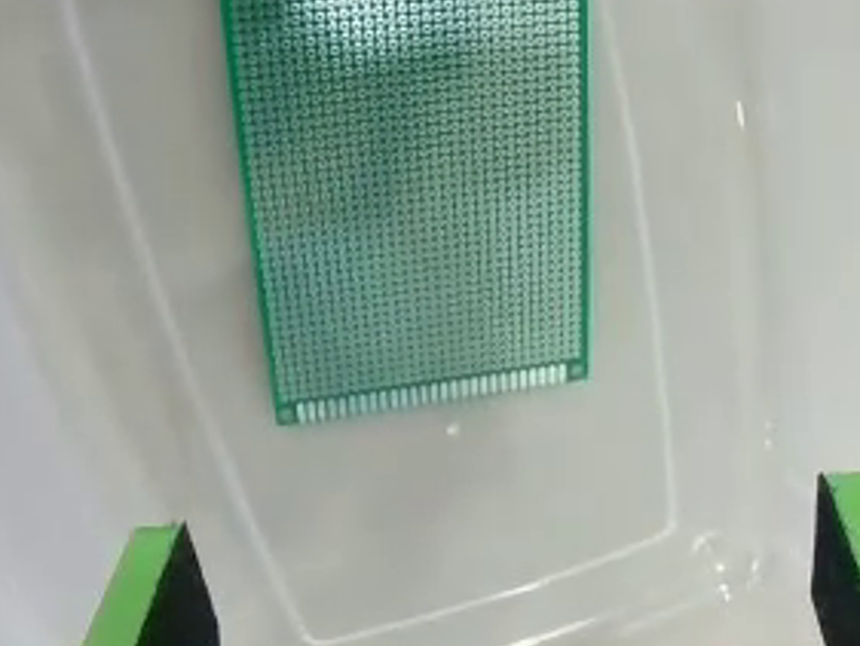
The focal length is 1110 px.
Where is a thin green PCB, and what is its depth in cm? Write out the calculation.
Position in the image: (408, 47)
Endpoints: (244, 179), (587, 141)
Apparent size = sqrt((587 - 244)^2 + (179 - 141)^2) = 345 px
Real size: about 8.1 cm
Distance from the camera = focal length * real size / apparent size = 1110 * 8.1 / 345 = 26.1 cm
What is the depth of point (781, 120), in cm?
26.6
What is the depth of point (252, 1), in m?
0.23
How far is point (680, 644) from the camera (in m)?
0.34
